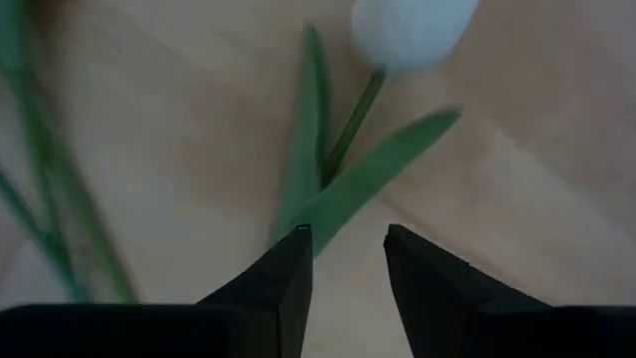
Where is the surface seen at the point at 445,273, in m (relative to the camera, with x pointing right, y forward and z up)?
(0.027, 0.069, -0.020)

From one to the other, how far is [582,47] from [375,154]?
0.273ft

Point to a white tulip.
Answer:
[414, 27]

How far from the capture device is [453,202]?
0.130m

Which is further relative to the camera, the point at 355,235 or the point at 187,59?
the point at 355,235

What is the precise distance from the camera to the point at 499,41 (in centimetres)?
11.1

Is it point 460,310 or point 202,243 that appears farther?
point 202,243

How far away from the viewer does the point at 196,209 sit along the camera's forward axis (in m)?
0.127

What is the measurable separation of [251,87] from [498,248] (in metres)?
0.121

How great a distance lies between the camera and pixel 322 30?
0.108 m

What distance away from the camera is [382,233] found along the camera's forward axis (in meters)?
0.133

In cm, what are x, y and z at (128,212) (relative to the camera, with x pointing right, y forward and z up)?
(-7.4, 12.6, -1.3)

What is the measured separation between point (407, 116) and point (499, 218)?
0.196 feet

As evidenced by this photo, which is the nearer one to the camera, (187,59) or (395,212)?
(187,59)

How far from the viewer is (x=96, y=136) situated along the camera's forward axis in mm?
117

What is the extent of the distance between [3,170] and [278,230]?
10.3cm

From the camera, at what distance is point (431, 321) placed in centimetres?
7.2

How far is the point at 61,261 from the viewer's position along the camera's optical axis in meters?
0.129
